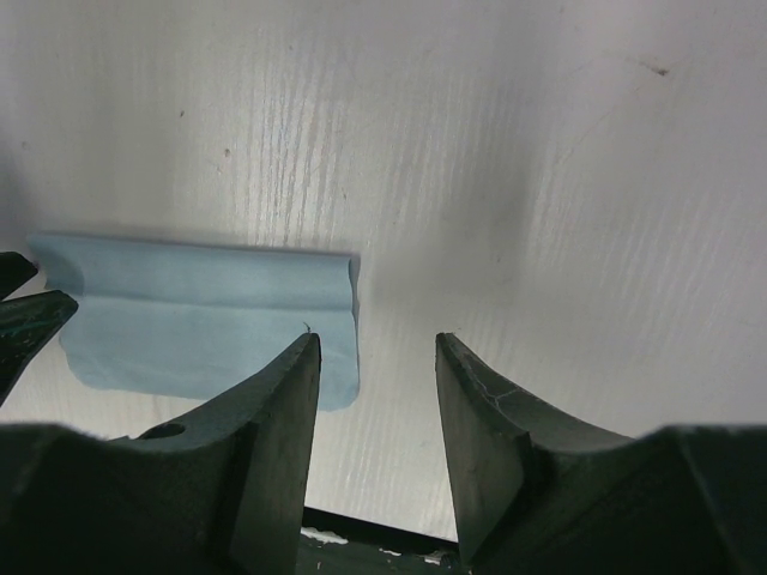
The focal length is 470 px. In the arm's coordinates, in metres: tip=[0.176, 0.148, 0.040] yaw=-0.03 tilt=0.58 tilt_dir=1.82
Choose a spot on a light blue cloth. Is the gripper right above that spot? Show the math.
Light blue cloth: pixel (174, 320)
Where the gripper would land: (393, 304)
Gap right in the picture ≈ -0.094 m
Gap up in the picture ≈ -0.014 m
Picture right, in the arm's axes = (cos(yaw), sin(yaw)) = (cos(-0.03), sin(-0.03)) = (1.000, -0.030)
Picture up, in the arm's axes = (-sin(yaw), cos(yaw)) = (0.030, 1.000)
Move = gap right × picture right + gap up × picture up = -0.094 × (1.000, -0.030) + (-0.014) × (0.030, 1.000) = (-0.094, -0.011) m
Goal = tip + move = (0.176, 0.148) + (-0.094, -0.011) = (0.082, 0.137) m
Length of the move = √((-0.094)² + (-0.011)²) = 0.095 m
Lined up (within 0.02 m)? 0.095 ≥ 0.02, so no
